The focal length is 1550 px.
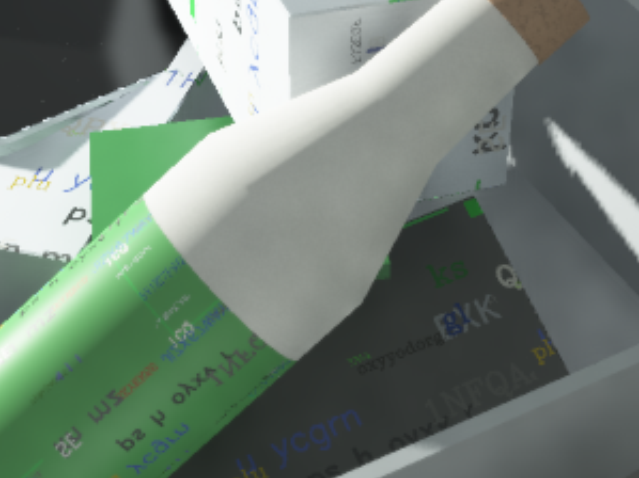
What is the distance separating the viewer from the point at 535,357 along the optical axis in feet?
1.568

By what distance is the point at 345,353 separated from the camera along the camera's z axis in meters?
0.471

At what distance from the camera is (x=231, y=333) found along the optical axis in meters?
0.386

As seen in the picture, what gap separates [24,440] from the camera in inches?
15.26
